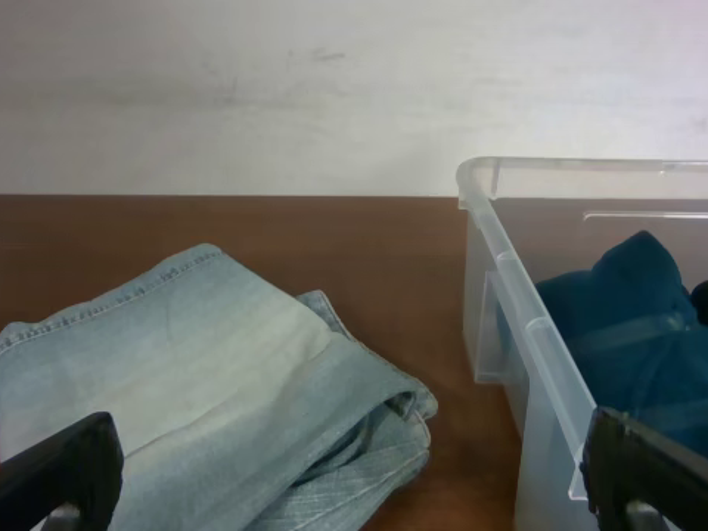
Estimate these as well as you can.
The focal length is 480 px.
Distance, the surface at [357, 152] to the surface at [211, 239] (centimetres)? Just the number.

20.6

Okay, the surface at [629, 149] versus the surface at [651, 391]: which one's closer to the camera?

surface at [651, 391]

Camera-to-surface at [365, 120] range (centimetres)? Just the number.

57.0

Which one's nearer, the surface at [421, 356] or the surface at [357, 152]?

surface at [421, 356]

From the camera, how far is the surface at [115, 275] (centimetres)? Just the number.

45.6

Give me the range from the camera to the surface at [211, 239]. Measure in centimetres. Just the number.

51.3

